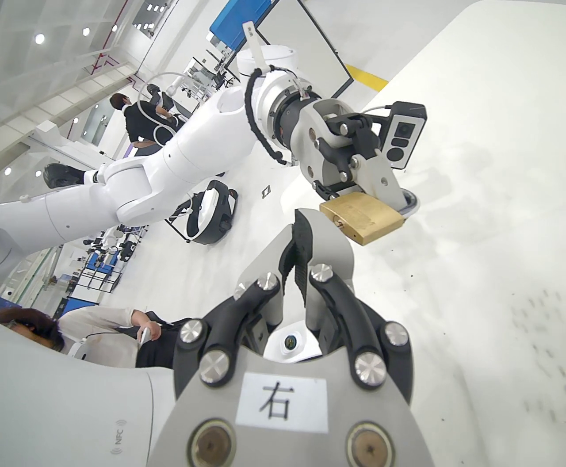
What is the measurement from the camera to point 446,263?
24.8 centimetres

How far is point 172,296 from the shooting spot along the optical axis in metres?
2.77

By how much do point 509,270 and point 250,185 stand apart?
2.61 meters

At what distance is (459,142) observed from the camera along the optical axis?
0.964 feet

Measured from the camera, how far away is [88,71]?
167.44 inches

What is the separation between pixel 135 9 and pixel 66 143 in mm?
3163

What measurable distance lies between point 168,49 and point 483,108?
6.13 meters

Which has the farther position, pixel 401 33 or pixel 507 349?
pixel 401 33

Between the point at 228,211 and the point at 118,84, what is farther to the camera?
the point at 118,84

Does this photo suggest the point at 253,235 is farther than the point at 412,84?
Yes

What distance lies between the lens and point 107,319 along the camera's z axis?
3.298 feet

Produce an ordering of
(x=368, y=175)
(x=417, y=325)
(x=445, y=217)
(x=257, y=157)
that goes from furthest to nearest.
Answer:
(x=257, y=157), (x=445, y=217), (x=417, y=325), (x=368, y=175)

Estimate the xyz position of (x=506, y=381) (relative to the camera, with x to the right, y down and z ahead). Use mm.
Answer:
(197, 147, 168)

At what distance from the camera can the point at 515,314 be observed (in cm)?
18.4

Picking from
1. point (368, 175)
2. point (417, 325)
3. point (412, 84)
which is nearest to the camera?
point (368, 175)

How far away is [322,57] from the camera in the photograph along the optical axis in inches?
72.95

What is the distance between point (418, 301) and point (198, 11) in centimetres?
608.2

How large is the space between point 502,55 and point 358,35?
274.2 cm

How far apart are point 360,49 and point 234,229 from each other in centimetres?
234.7

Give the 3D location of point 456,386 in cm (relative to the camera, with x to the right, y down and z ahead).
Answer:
(16.8, 16.7, 19.4)

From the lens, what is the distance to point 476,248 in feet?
0.76

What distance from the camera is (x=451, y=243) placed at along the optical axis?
0.829ft

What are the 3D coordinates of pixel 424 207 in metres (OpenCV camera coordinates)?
(0.193, -0.019, 0.295)
